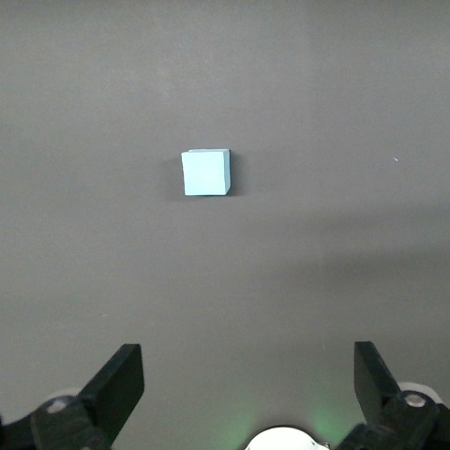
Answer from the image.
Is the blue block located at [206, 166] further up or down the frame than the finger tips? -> up
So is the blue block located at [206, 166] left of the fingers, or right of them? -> left
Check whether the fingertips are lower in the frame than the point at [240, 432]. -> no
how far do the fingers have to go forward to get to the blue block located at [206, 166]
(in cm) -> approx. 34.7 centimeters
